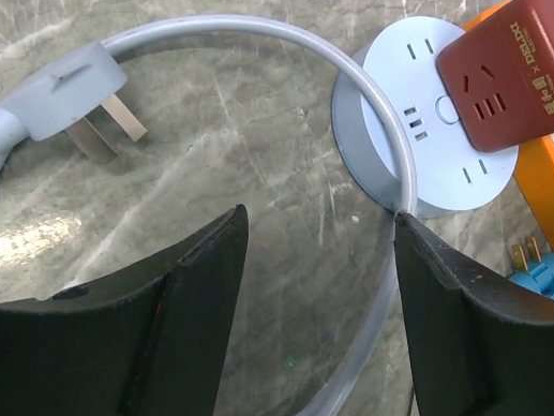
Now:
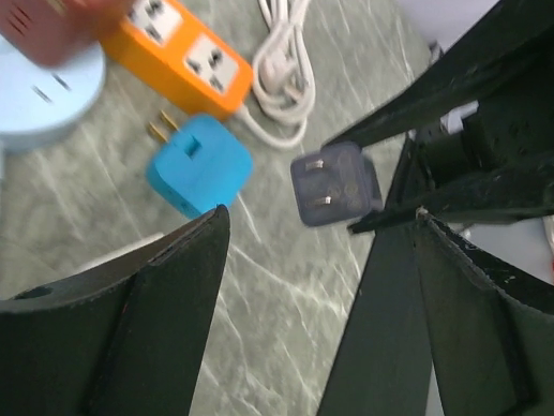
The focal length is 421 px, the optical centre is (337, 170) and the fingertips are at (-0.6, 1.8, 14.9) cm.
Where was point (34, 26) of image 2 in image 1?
[501, 114]
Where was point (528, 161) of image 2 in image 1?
out of view
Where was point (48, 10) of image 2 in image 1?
[532, 106]
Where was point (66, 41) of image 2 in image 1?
[517, 133]
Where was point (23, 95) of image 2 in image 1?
[453, 171]
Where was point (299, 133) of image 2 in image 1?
out of view
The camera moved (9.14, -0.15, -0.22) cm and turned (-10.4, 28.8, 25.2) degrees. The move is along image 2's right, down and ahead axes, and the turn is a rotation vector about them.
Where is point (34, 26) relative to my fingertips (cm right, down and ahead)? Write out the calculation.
In image 1: (501, 114)
Lens distortion: small
With the camera's turn undone = (501, 114) rotated by (10.4, -28.8, -25.2) degrees = (234, 19)
Parallax in x = 234 - 34 = 200 px
Pixels from centre = 234 - 337 = -103 px
Depth = (focal length · move right - pixels from centre · move ahead) / parallax = (421 · 9.14 - (-103) · (-0.22)) / 200 = (3847.94 - 22.66) / 200 = 3825.28 / 200 = 19.1 cm
Right of the camera ≈ -13.9 cm
Down from the camera ≈ -6.6 cm
Offset = (right, down, depth) - fingertips = (-13.9, -6.6, 19.1) - (-0.6, 1.8, 14.9) = (-13.3, -8.4, 4.2) cm
Would the fingertips close on that exact spot? no
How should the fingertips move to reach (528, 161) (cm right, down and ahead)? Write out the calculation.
In image 1: out of view, so can't triangulate
Estimated depth ≈ 13.2 cm
Right of the camera = (x - centre x) · depth / focal length = (528 - 337) · 13.2 / 421 = 6.0 cm
Down from the camera = (y - centre y) · depth / focal length = (161 - 170) · 13.2 / 421 = -0.3 cm
Offset = (right, down, depth) - fingertips = (6.0, -0.3, 13.2) - (-0.6, 1.8, 14.9) = (6.6, -2.1, -1.7) cm
Would the fingertips close on that exact spot? no
